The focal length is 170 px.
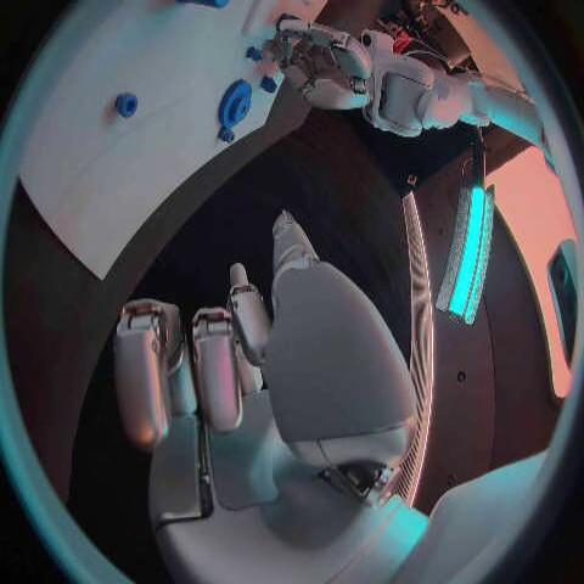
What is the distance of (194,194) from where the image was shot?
0.834 feet

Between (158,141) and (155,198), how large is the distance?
2.69 inches

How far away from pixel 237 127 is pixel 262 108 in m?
0.074

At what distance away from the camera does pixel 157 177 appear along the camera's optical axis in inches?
5.50

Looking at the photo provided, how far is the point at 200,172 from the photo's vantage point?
228 millimetres

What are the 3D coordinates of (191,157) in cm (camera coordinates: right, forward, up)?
(-13.4, 17.9, 15.1)

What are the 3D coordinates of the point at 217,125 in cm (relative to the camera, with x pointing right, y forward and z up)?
(-10.2, 18.0, 19.2)

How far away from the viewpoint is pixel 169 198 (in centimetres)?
19.2

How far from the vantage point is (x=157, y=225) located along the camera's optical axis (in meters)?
0.198

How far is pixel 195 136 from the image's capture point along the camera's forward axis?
0.157 m

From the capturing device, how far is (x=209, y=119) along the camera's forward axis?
0.158 meters

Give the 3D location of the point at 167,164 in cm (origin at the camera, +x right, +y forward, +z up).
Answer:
(-14.3, 14.3, 12.1)

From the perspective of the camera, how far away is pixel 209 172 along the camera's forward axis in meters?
0.259

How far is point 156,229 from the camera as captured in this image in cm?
20.0
